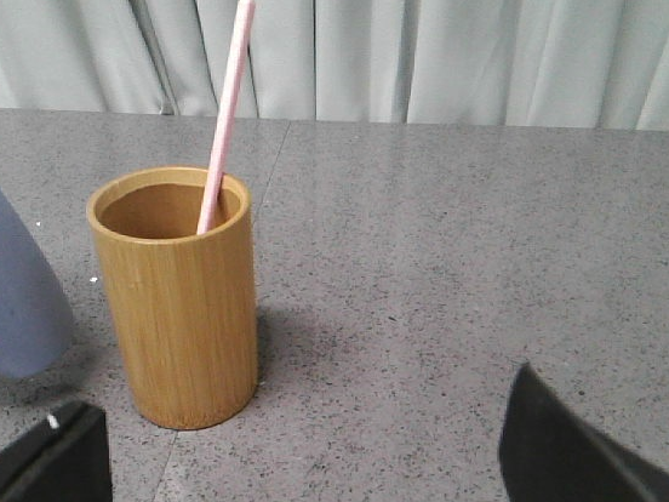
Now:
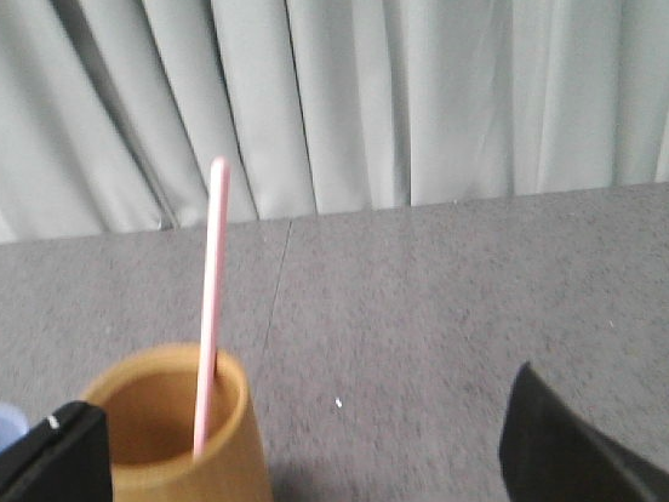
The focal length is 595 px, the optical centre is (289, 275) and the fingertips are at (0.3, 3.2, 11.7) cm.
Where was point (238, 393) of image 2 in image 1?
[240, 203]
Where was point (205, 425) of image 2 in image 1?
[210, 214]
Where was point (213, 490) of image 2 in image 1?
[211, 267]
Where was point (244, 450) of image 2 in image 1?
[240, 243]
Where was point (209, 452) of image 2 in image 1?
[212, 232]
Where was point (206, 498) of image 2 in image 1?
[205, 272]
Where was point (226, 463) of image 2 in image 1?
[225, 246]
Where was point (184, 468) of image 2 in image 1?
[189, 238]
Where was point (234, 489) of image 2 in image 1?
[228, 273]
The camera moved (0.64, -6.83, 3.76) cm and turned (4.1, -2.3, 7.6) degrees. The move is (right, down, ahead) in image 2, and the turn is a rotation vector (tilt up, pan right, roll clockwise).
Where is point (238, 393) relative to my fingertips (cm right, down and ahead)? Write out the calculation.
Match in image 1: (240, 203)
Lens distortion: small
With the camera's turn undone = (240, 203) rotated by (-4.1, 2.3, -7.6) degrees = (258, 251)
Shift in y = 251 − 393 = -142 px
Pixels from centre = 251 − 275 = -24 px
Depth = (focal length × move down − pixels from centre × move ahead) / shift = (595 × (-6.83) − (-24) × 3.76) / (-142) = (-4063.85 − (-90.24)) / (-142) = -3973.61 / (-142) = 28.0 cm
Right of the camera = (x − centre x) × depth / focal length = (238 − 289) × 28.0 / 595 = -2.4 cm
Down from the camera = (y − centre y) × depth / focal length = (393 − 275) × 28.0 / 595 = 5.6 cm
From the fingertips = (right, down, depth) − fingertips = (-2.4, 5.6, 28.0) − (0.3, 3.2, 11.7) = (-2.7, 2.4, 16.3) cm
Between the fingers? no
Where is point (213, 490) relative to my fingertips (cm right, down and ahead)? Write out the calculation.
Match in image 1: (211, 267)
Lens distortion: small
With the camera's turn undone = (211, 267) rotated by (-4.1, 2.3, -7.6) degrees = (237, 318)
Shift in y = 318 − 490 = -172 px
Pixels from centre = 318 − 275 = 43 px
Depth = (focal length × move down − pixels from centre × move ahead) / shift = (595 × (-6.83) − 43 × 3.76) / (-172) = (-4063.85 − 161.68) / (-172) = -4225.53 / (-172) = 24.6 cm
Right of the camera = (x − centre x) × depth / focal length = (213 − 289) × 24.6 / 595 = -3.1 cm
Down from the camera = (y − centre y) × depth / focal length = (490 − 275) × 24.6 / 595 = 8.9 cm
From the fingertips = (right, down, depth) − fingertips = (-3.1, 8.9, 24.6) − (0.3, 3.2, 11.7) = (-3.4, 5.7, 12.9) cm
Between the fingers? no
